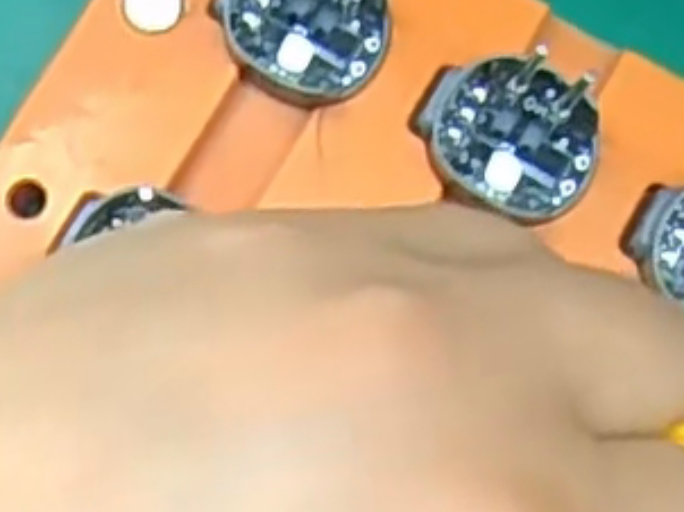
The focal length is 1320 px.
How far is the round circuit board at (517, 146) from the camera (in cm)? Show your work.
Edge pixels: (412, 126), (599, 126)
Physical span ~ 3.1 cm
Span in the image = 599 - 412 = 187 px
Depth = focal length * physical span / span in the image = 1320 * 3.1 / 187 = 21.9 cm
